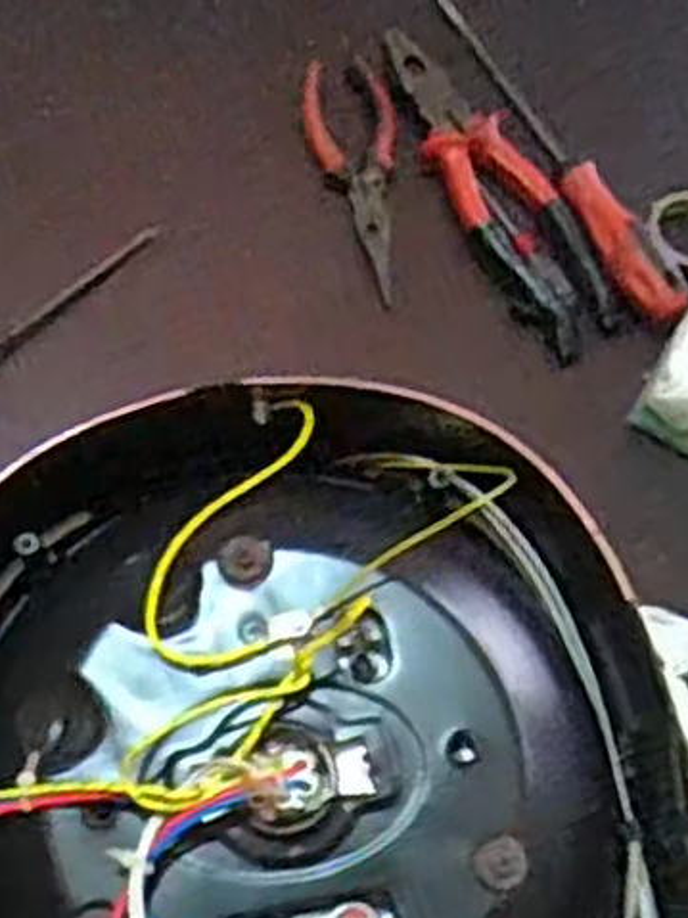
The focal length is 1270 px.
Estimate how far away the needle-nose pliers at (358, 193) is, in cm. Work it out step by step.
Opposite edges: (382, 82), (382, 303)
True size parallel to the image plane ≈ 12.0 cm
Size in the image = 303 − 82 = 221 px
Distance = focal length × true size ÷ size in the image = 1270 × 12.0 ÷ 221 = 69.0 cm
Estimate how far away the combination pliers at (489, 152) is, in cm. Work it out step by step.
Opposite edges: (383, 38), (582, 339)
True size parallel to the image plane ≈ 19.5 cm
Size in the image = √((582 − 383)² + (339 − 38)²) = 361 px
Distance = focal length × true size ÷ size in the image = 1270 × 19.5 ÷ 361 = 68.6 cm
